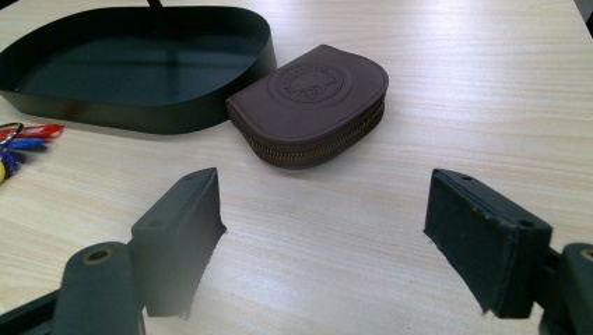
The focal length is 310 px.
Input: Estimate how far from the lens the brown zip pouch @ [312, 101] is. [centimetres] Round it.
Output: It's about 20 cm away.
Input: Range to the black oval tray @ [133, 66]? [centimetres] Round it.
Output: Its depth is about 31 cm.
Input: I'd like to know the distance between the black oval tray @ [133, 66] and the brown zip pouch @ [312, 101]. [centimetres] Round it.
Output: Best guess: 22 cm.
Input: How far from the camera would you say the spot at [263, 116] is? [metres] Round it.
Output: It's about 0.20 m away.
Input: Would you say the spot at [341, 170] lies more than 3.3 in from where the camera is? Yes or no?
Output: Yes.
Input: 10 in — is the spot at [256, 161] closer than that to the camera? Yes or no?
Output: Yes.
